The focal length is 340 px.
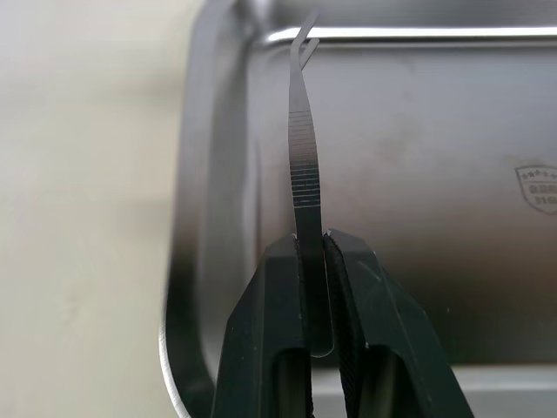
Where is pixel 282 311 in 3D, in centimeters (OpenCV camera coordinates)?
(0.0, 1.9, 6.2)

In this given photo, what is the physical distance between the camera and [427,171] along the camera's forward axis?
164 mm

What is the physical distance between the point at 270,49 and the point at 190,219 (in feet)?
0.38

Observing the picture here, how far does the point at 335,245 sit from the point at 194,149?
0.09 meters

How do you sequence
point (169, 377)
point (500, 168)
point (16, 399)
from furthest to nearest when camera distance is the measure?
point (500, 168)
point (16, 399)
point (169, 377)

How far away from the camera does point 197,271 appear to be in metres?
0.12

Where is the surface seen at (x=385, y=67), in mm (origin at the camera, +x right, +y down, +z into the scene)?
(60, -80, 193)

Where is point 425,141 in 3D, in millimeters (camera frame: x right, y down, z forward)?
(73, -33, 171)

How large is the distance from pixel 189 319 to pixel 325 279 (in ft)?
0.18

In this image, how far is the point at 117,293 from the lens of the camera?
14.2 cm

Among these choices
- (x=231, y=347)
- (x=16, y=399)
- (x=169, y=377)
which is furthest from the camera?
(x=16, y=399)

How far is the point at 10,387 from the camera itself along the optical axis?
0.430 ft

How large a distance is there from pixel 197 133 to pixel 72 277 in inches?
3.29

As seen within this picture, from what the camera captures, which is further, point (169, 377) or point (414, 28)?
point (414, 28)

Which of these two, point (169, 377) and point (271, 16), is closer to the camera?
point (169, 377)

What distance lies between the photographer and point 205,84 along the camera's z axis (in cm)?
16.7

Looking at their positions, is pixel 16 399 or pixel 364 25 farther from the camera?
pixel 364 25

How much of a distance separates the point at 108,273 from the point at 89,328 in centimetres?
2.3

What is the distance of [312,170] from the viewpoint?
0.318 ft

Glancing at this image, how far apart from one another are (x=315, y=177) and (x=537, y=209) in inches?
4.91

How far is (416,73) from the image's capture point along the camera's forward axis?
0.19m

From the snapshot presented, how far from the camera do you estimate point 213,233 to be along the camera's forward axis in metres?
0.13

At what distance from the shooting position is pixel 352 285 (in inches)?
2.63
